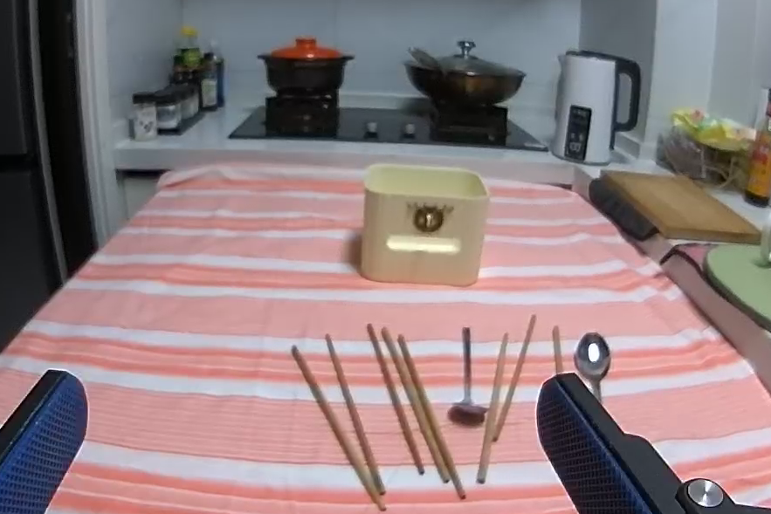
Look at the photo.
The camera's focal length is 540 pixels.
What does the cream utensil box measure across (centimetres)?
about 16 cm
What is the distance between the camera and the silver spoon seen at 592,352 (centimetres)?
about 52 cm
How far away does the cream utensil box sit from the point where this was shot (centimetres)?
about 67 cm
